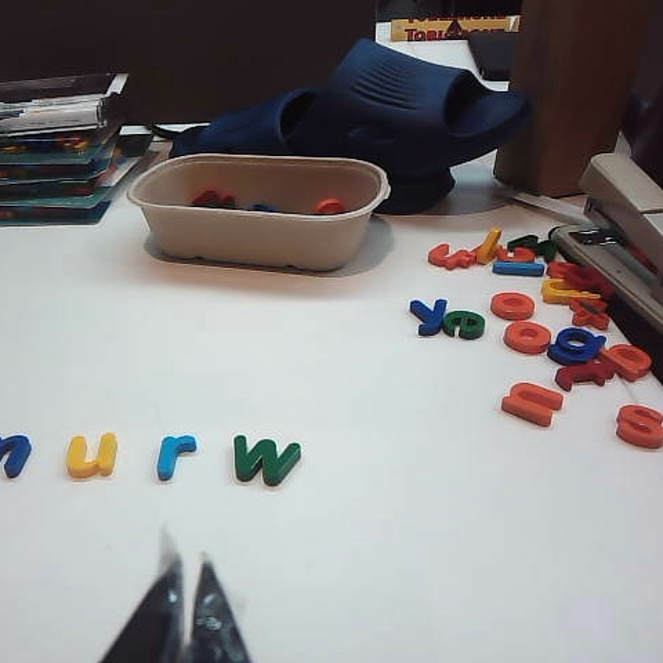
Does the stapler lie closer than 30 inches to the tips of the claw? Yes.
